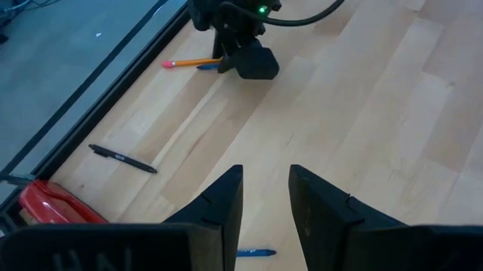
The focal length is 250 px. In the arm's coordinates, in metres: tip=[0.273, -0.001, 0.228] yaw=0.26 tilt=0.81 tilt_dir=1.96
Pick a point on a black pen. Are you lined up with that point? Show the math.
Black pen: at (103, 151)
Where the gripper would land if lowered vertically: (276, 231)
Error right in the picture ≈ -0.288 m
Error up in the picture ≈ 0.130 m
Picture right, in the arm's axes = (cos(yaw), sin(yaw)) = (cos(0.26), sin(0.26)) = (0.966, 0.257)
Picture up, in the arm's axes = (-sin(yaw), cos(yaw)) = (-0.257, 0.966)
Move = error right × picture right + error up × picture up = -0.288 × (0.966, 0.257) + 0.130 × (-0.257, 0.966) = (-0.312, 0.052) m
Target = tip + move = (0.273, -0.001) + (-0.312, 0.052) = (-0.039, 0.051) m
Distance to move = √((-0.312)² + 0.052²) = 0.316 m
Lined up (within 0.02 m)? 0.316 ≥ 0.02, so no
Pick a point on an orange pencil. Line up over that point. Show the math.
Orange pencil: at (168, 64)
Where the gripper would land if lowered vertically: (276, 231)
Error right in the picture ≈ -0.188 m
Error up in the picture ≈ 0.301 m
Picture right, in the arm's axes = (cos(yaw), sin(yaw)) = (cos(0.26), sin(0.26)) = (0.966, 0.257)
Picture up, in the arm's axes = (-sin(yaw), cos(yaw)) = (-0.257, 0.966)
Move = error right × picture right + error up × picture up = -0.188 × (0.966, 0.257) + 0.301 × (-0.257, 0.966) = (-0.259, 0.242) m
Target = tip + move = (0.273, -0.001) + (-0.259, 0.242) = (0.014, 0.241) m
Distance to move = √((-0.259)² + 0.242²) = 0.354 m
Lined up to begin with (within 0.02 m)? 0.354 ≥ 0.02, so no
